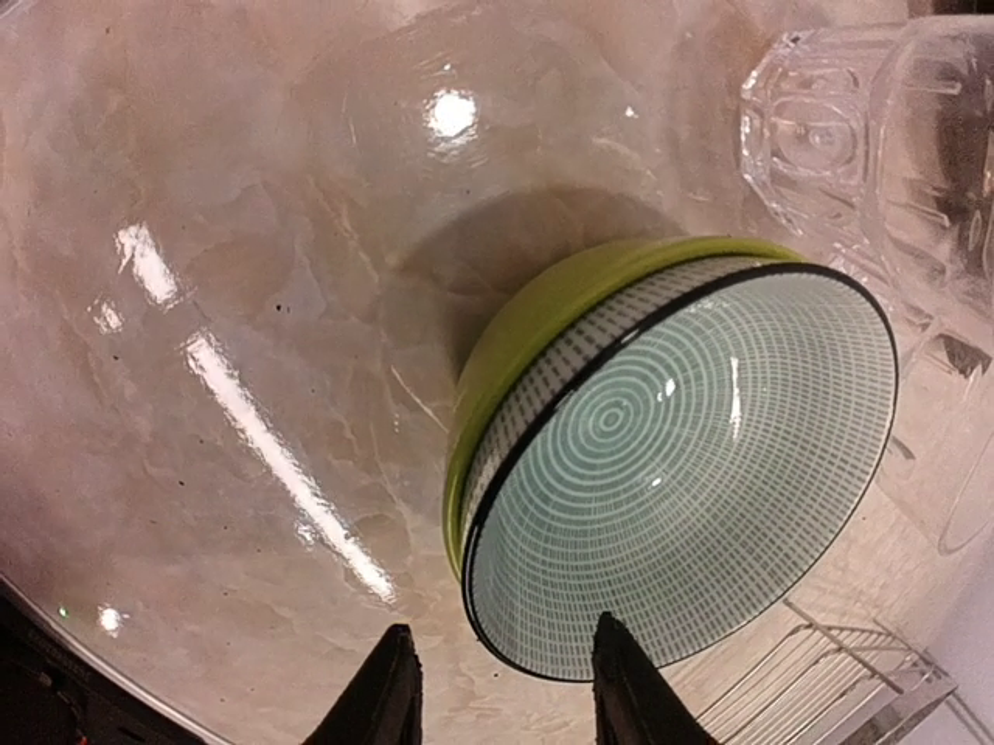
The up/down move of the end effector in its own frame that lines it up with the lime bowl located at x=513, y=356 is 48mm up.
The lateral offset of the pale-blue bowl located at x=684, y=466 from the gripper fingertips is 55mm to the right.
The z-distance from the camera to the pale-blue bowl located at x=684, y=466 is 157mm.
